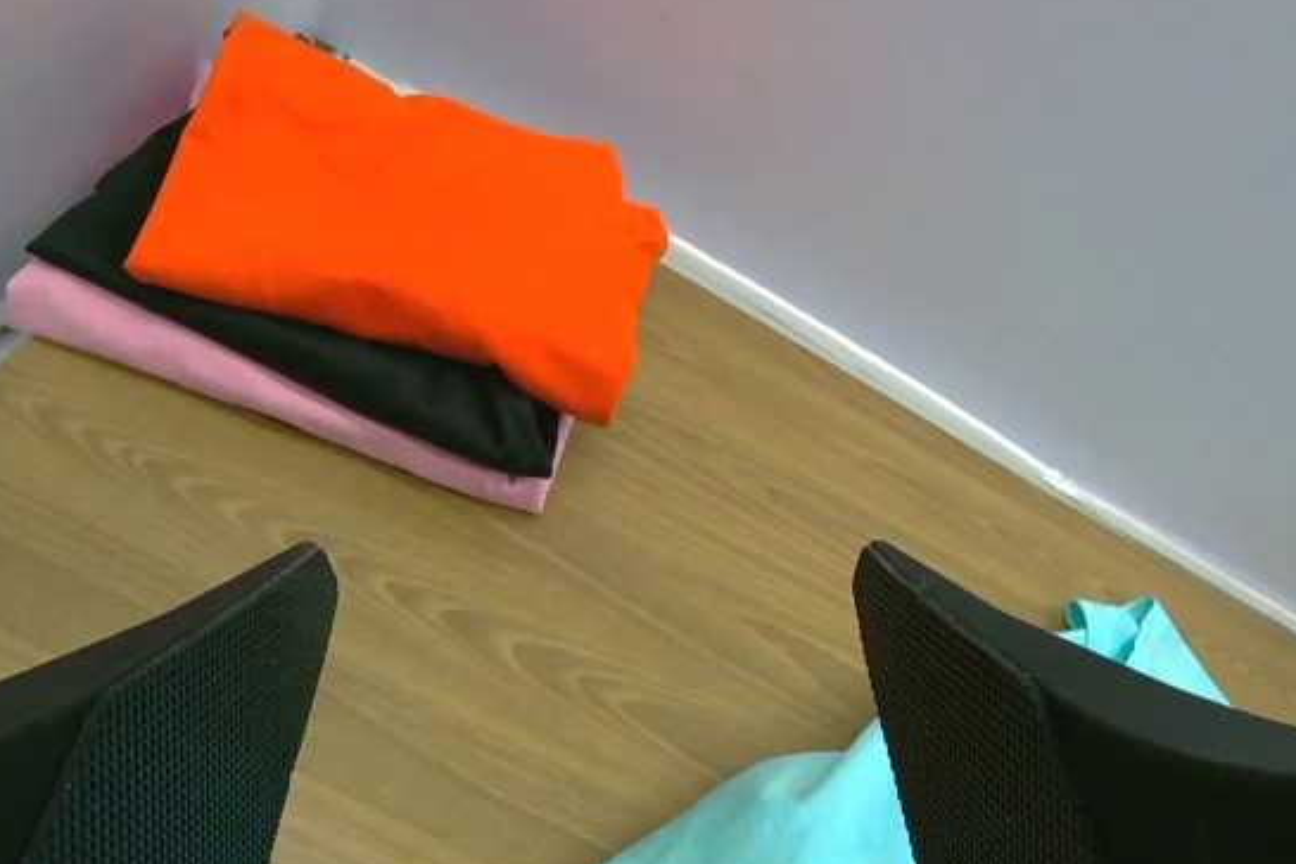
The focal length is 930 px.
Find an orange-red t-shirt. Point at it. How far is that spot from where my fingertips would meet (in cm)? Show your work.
Where the fingertips would meet: pixel (588, 567), depth ≈ 14.9 cm
Orange-red t-shirt: pixel (345, 202), depth ≈ 42.9 cm
Forward = object depth − fingertip depth = 42.9 − 14.9 = 28.0 cm
Right of the fingertips ≈ -12.4 cm
Down from the fingertips ≈ -13.3 cm
Distance = √(forward² + right² + down²) = √(28.0² + (-12.4)² + (-13.3)²) = 33.4 cm
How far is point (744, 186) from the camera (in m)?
0.622
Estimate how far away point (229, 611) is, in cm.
11.4
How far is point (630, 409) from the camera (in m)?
0.540
